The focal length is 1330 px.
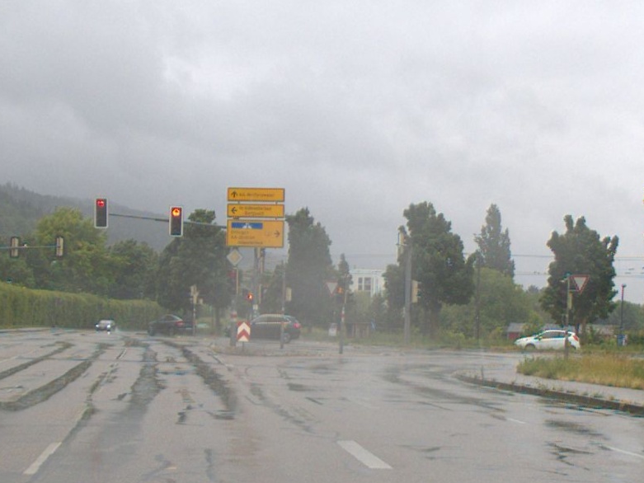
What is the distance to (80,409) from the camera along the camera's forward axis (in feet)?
67.9

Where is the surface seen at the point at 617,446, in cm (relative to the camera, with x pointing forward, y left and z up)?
(1697, -380, -250)

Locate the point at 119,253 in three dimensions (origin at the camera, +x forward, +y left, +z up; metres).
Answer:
(59.74, 9.06, -0.51)

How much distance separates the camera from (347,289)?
60.1 metres

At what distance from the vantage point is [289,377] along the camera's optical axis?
60.0 m

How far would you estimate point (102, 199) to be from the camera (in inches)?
2341

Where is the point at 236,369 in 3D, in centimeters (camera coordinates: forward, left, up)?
(5277, 342, -485)

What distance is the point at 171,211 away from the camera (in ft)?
196

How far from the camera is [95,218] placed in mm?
59415

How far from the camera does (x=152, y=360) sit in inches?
2348

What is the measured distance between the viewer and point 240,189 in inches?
2379

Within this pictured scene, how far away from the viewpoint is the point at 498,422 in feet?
67.3
